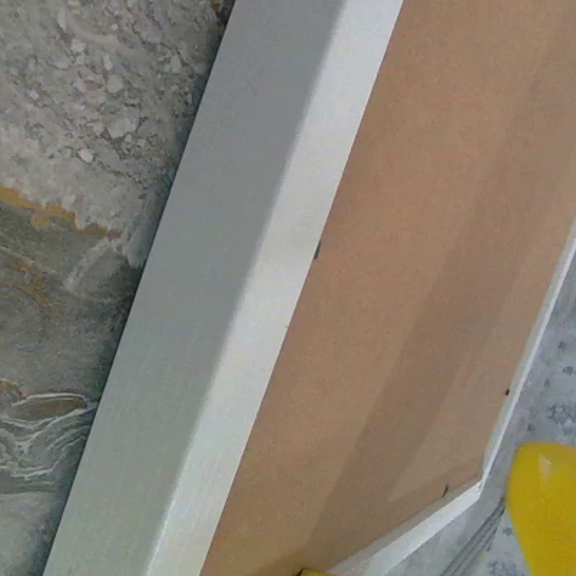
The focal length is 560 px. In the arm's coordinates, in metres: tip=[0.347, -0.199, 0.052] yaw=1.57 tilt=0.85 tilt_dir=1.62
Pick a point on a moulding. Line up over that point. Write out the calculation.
Moulding: at (238, 248)
Spot straight below the gripper: (180, 437)
Gap right in the picture ≈ 0.014 m
Gap up in the picture ≈ 0.033 m
Picture right, in the arm's axes = (cos(yaw), sin(yaw)) = (cos(1.57), sin(1.57)) = (0.001, 1.000)
Picture up, in the arm's axes = (-sin(yaw), cos(yaw)) = (-1.000, 0.001)
Move = gap right × picture right + gap up × picture up = 0.014 × (0.001, 1.000) + 0.033 × (-1.000, 0.001) = (-0.033, 0.014) m
New position = tip + move = (0.347, -0.199) + (-0.033, 0.014) = (0.314, -0.185) m
Length of the move = √((-0.033)² + 0.014²) = 0.036 m
Already lined up (within 0.02 m)? 0.036 ≥ 0.02, so no
